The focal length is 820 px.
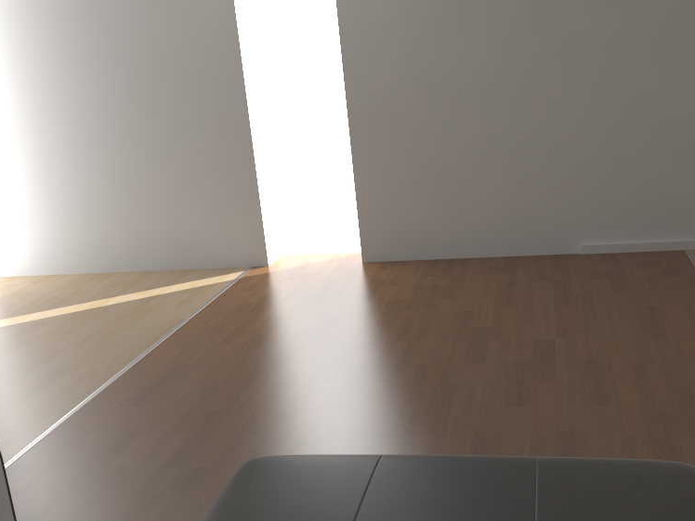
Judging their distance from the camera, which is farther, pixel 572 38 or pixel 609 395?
pixel 572 38

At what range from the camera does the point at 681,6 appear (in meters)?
4.95

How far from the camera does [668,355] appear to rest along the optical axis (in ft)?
12.1

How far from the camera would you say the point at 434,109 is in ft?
17.9

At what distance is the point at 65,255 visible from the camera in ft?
20.9

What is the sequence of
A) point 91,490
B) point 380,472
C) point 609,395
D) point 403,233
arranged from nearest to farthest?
point 380,472, point 91,490, point 609,395, point 403,233

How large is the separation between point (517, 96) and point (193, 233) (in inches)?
99.2

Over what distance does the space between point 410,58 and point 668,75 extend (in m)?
1.63

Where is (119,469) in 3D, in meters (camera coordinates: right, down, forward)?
(-0.87, 0.80, 3.18)

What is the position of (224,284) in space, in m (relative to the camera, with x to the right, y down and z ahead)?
(-0.84, 0.16, 5.65)

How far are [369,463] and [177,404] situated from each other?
1.65 metres

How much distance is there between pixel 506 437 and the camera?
309 centimetres

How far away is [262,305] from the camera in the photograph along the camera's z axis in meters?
5.09

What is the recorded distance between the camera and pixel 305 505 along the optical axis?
2.12 meters

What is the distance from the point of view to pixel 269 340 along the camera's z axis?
444cm

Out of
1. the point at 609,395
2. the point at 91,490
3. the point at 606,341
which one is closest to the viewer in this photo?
the point at 91,490

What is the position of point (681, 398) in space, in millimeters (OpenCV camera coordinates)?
(1328, 550, 3249)

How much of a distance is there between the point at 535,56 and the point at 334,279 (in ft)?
6.36

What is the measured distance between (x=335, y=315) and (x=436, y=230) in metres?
1.26

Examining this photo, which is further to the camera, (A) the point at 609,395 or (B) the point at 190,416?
(B) the point at 190,416

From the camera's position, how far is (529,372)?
144 inches

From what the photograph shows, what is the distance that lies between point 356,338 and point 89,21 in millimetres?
3178

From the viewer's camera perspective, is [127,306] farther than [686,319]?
Yes
